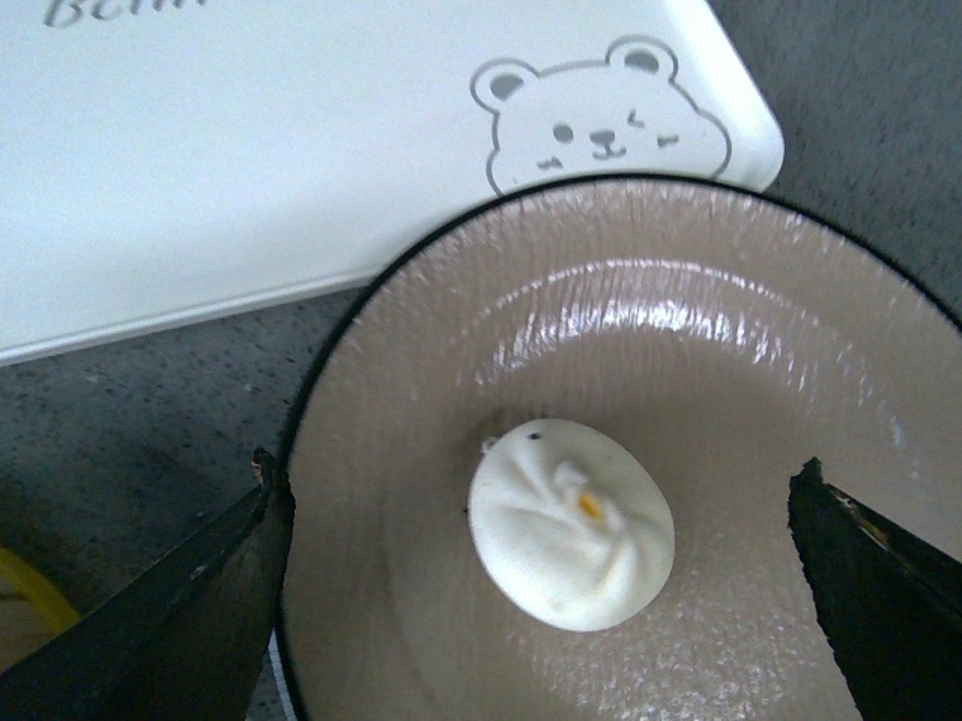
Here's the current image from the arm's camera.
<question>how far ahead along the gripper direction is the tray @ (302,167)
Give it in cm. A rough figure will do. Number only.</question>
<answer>18</answer>
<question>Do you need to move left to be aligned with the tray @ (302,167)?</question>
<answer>Yes</answer>
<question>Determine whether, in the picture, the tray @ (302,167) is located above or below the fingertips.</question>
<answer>Above</answer>
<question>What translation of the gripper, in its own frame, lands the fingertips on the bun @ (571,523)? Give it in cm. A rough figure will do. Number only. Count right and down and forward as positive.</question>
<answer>(2, 4, 4)</answer>
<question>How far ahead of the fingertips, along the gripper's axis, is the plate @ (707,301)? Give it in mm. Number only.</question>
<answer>103</answer>
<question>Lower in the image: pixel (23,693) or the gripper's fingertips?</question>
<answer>Pixel (23,693)</answer>
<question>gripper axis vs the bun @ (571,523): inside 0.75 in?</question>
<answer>No</answer>
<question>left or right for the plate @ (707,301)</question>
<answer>right</answer>
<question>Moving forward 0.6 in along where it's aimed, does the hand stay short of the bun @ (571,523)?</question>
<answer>Yes</answer>
